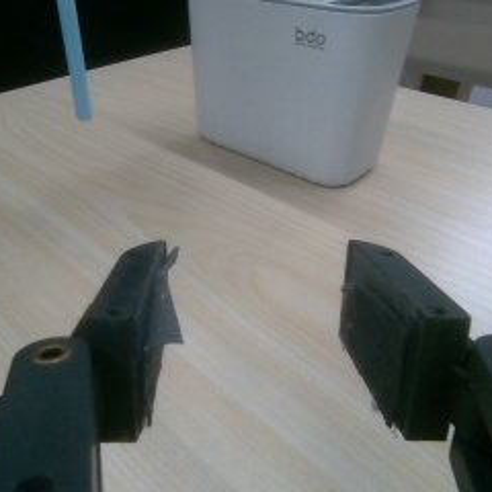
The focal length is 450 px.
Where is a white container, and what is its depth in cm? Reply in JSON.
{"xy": [300, 60], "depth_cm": 26.7}
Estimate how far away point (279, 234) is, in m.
0.265
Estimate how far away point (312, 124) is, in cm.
28.5
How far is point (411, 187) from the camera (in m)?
0.309
